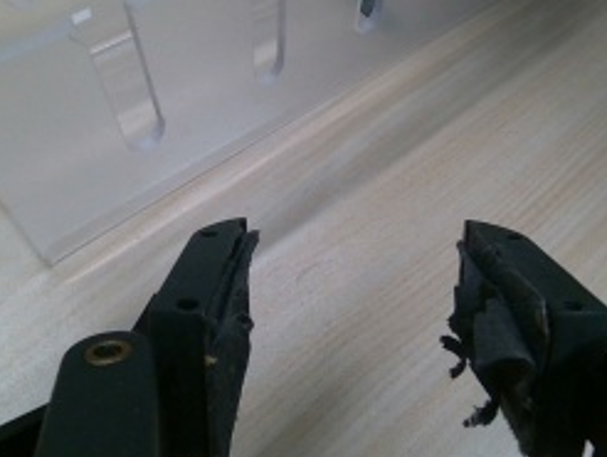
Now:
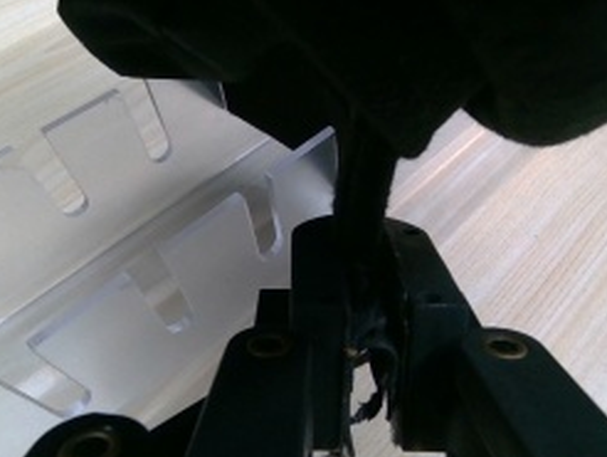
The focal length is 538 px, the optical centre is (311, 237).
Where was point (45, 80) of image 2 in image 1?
out of view
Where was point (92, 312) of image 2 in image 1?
out of view
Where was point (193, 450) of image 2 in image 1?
on the gripper
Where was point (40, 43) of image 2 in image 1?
out of view
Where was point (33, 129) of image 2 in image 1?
out of view
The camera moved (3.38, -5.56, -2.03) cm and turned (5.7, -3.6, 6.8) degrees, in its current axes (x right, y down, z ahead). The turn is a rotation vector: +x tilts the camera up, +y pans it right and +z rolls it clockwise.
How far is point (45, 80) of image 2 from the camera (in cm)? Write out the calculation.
In image 1: out of view, so can't triangulate
Estimated depth: about 29.3 cm
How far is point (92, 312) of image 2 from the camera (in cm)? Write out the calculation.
In image 1: out of view, so can't triangulate
Estimated depth: about 13.6 cm
